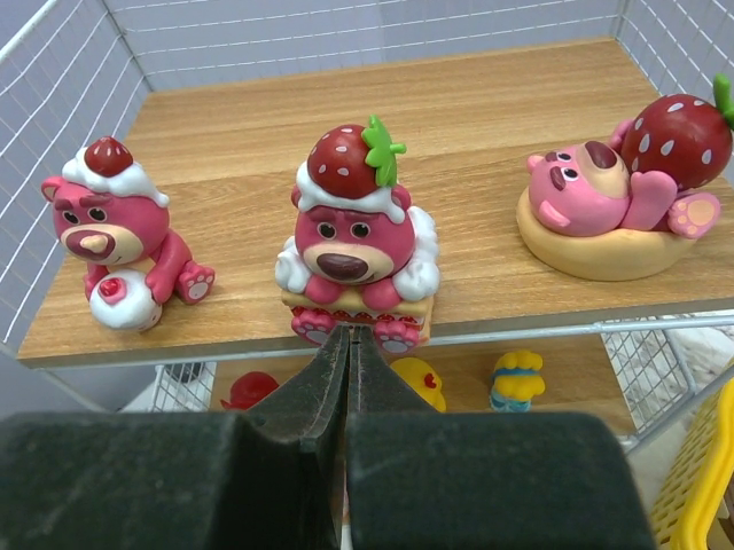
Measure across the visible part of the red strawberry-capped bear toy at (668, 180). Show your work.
Actual size ≈ 4.1 cm
Edges: (666, 229), (673, 95)
Apparent size = √((673 - 666)² + (229 - 95)²) = 134 px
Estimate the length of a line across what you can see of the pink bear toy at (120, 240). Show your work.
Actual size ≈ 5.4 cm
Edges: (71, 160), (160, 304)
Apparent size = √((160 - 71)² + (304 - 160)²) = 169 px
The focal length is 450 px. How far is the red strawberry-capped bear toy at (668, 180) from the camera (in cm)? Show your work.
Depth = focal length × actual size / apparent size = 450 × 4.1 / 134 = 13.8 cm
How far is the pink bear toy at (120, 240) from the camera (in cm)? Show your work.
Depth = focal length × actual size / apparent size = 450 × 5.4 / 169 = 14.4 cm
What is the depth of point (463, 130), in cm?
22.5
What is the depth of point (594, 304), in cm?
15.6
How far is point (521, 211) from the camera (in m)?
0.171
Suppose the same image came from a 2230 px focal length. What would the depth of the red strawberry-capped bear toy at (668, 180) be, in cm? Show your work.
Depth = focal length × actual size / apparent size = 2230 × 4.1 / 134 = 68.2 cm
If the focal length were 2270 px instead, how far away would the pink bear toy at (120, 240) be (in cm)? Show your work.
Depth = focal length × actual size / apparent size = 2270 × 5.4 / 169 = 72.5 cm
